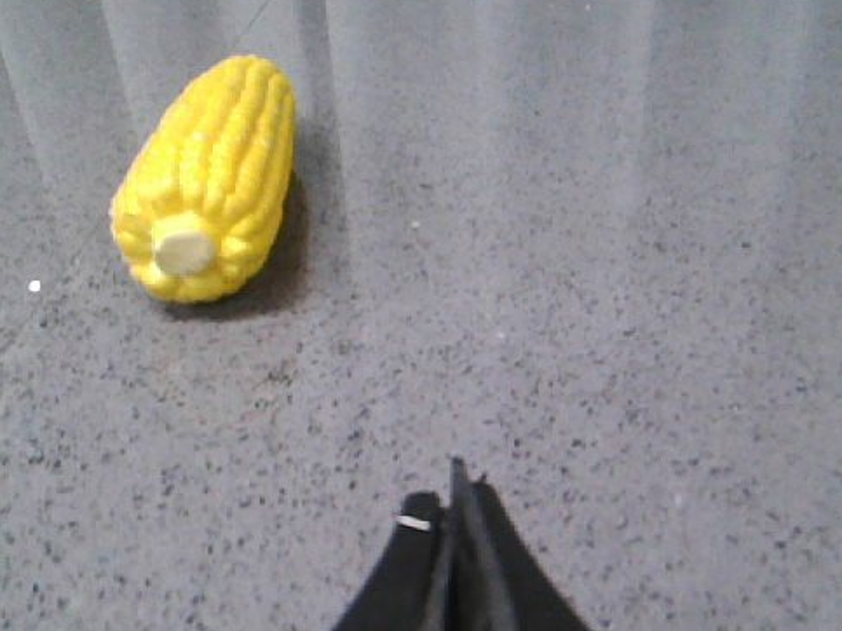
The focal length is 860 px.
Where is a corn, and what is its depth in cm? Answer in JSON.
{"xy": [197, 199], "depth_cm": 24.8}
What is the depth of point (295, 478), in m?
0.208
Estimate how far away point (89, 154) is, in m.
0.388
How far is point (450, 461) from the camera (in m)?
0.210
